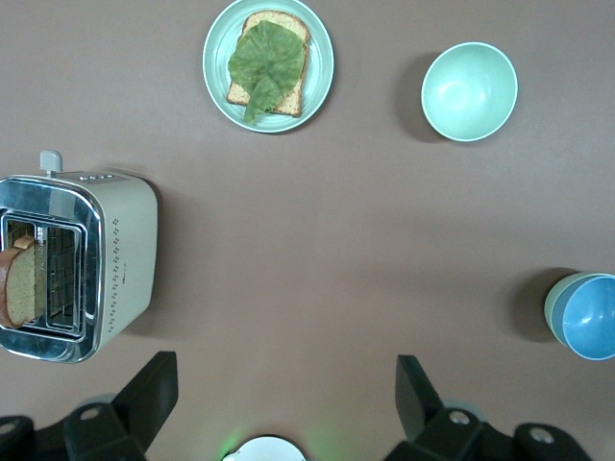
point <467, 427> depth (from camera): 100 mm
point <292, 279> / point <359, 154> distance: 241 mm
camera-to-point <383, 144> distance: 599 mm
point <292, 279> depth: 652 mm
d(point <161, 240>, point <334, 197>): 310 mm
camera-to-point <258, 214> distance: 632 mm
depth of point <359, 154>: 604 mm
